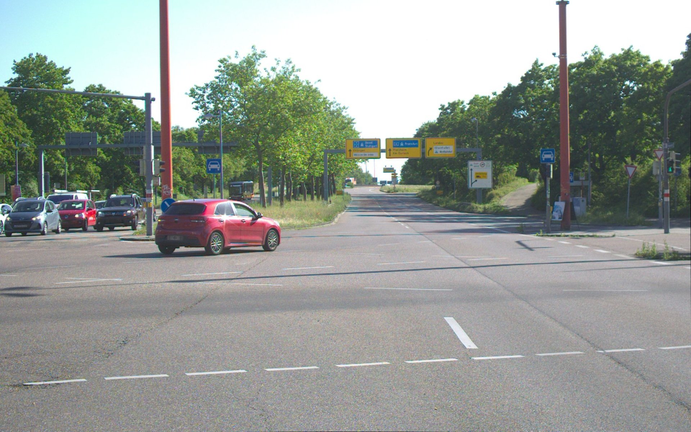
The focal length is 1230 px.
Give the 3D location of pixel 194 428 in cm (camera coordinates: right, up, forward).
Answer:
(-100, -146, 834)

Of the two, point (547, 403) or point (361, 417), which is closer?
point (361, 417)

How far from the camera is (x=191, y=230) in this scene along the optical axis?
3096 cm

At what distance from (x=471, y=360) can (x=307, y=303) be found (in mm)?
6150

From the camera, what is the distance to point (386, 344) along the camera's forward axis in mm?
12959

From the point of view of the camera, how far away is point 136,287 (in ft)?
66.5

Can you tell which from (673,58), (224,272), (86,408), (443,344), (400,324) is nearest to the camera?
(86,408)

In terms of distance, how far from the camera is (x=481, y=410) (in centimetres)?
907

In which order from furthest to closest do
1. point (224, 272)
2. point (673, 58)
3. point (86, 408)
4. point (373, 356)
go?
1. point (673, 58)
2. point (224, 272)
3. point (373, 356)
4. point (86, 408)

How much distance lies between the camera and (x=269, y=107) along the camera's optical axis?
262 ft

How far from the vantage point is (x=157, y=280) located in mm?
22236

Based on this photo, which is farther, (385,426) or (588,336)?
(588,336)

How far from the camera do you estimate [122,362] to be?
1155cm

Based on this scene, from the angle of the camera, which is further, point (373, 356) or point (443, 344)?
point (443, 344)

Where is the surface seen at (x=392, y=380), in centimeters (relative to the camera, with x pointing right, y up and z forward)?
(42, -143, 1052)

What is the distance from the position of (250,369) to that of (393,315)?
4983mm

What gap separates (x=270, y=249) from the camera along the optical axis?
33.4 metres

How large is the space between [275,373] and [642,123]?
65629 millimetres

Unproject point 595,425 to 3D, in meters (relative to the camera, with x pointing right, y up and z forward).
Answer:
(1.74, -1.47, 8.52)

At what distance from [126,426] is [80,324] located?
6.58 m

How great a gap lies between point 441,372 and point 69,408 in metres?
3.35

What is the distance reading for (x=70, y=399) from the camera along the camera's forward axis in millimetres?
9461

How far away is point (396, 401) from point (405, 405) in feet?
0.56
